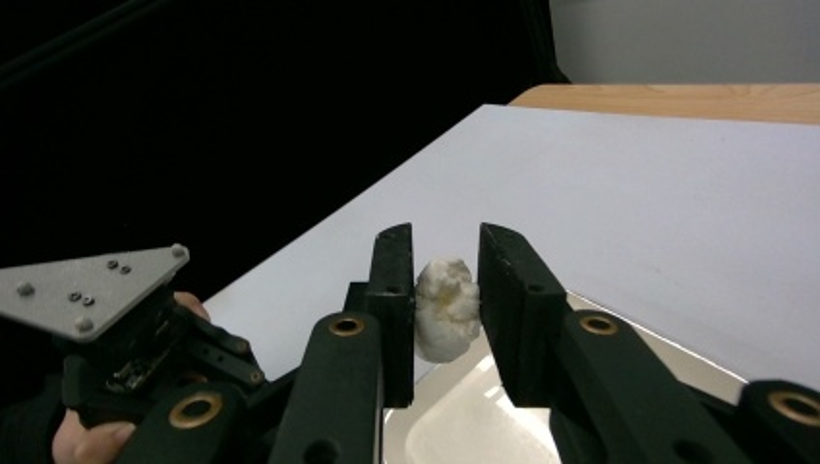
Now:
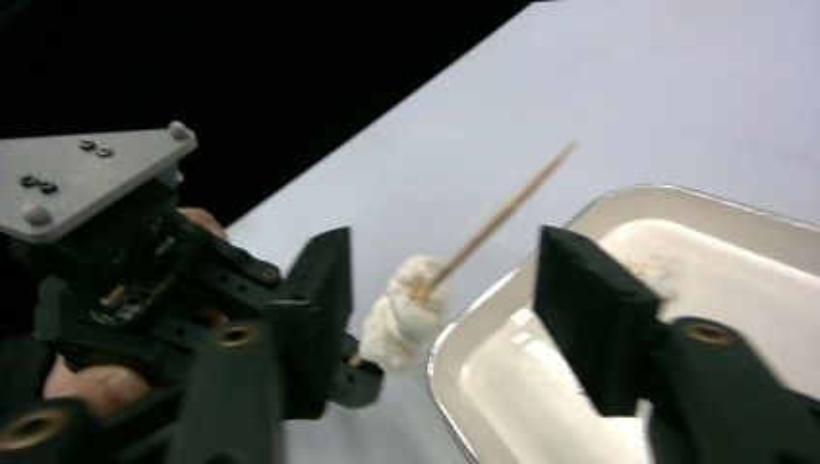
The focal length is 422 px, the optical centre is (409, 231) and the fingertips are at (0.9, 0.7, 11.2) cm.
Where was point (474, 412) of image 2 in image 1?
out of view
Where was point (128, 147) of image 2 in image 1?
[141, 265]
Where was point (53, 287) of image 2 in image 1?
[74, 362]
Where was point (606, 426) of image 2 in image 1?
out of view
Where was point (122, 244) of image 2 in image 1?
[134, 335]
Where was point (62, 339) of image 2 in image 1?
[85, 404]
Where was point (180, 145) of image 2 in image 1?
[178, 261]
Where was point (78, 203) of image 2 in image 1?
[110, 312]
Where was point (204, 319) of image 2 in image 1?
[187, 381]
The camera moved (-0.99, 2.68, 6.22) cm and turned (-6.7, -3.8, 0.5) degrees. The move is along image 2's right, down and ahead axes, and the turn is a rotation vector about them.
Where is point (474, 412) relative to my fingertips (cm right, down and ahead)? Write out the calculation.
Match in image 1: out of view, so can't triangulate
Estimated depth ~ 18.5 cm
Right of the camera = (x - centre x) * depth / focal length = (474 - 409) * 18.5 / 422 = 2.8 cm
Down from the camera = (y - centre y) * depth / focal length = (412 - 231) * 18.5 / 422 = 7.9 cm
Offset = (right, down, depth) - fingertips = (2.8, 7.9, 18.5) - (0.9, 0.7, 11.2) = (1.9, 7.2, 7.3) cm
Between the fingers? no
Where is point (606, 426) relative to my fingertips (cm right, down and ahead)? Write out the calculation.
Match in image 1: out of view, so can't triangulate
Estimated depth ~ 15.6 cm
Right of the camera = (x - centre x) * depth / focal length = (606 - 409) * 15.6 / 422 = 7.3 cm
Down from the camera = (y - centre y) * depth / focal length = (426 - 231) * 15.6 / 422 = 7.2 cm
Offset = (right, down, depth) - fingertips = (7.3, 7.2, 15.6) - (0.9, 0.7, 11.2) = (6.4, 6.5, 4.4) cm
Between the fingers? no
